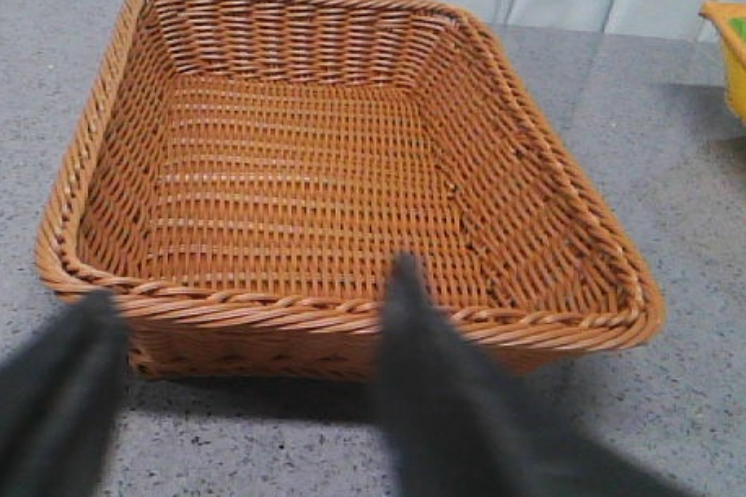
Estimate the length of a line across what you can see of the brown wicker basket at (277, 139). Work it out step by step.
Physical size ≈ 24.5 cm
Edges: (57, 178), (589, 187)
Apparent size = √((589 - 57)² + (187 - 178)²) = 532 px
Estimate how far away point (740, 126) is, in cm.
61.6
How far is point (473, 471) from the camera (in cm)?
8.4
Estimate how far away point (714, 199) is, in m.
0.52
